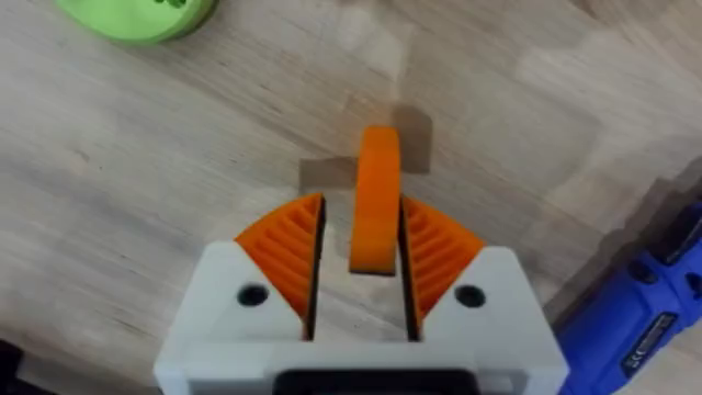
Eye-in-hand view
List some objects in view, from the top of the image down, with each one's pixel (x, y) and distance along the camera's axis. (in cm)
- black plastic part: [686, 229]; 22.5 cm
- black plastic part: [637, 270]; 23.7 cm
- blue power tool: [640, 308]; 23.2 cm

